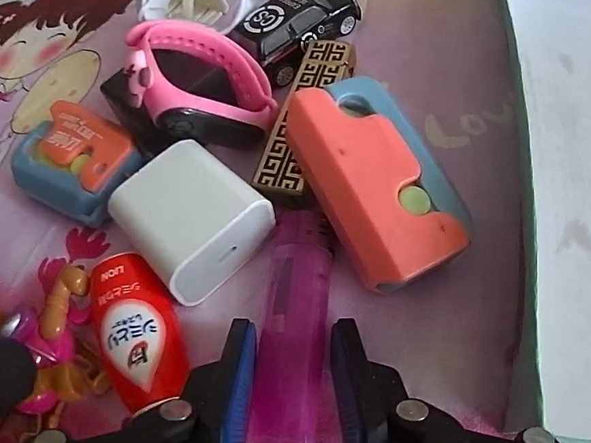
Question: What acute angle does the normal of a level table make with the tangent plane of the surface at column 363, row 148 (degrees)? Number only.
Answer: 76

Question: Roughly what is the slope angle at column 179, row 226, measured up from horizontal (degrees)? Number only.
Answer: 4

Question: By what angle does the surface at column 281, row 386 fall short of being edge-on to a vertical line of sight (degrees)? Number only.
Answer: 87

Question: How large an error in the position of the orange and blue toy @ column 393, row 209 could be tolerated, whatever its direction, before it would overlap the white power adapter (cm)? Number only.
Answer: 1.4

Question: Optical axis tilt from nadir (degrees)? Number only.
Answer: 30

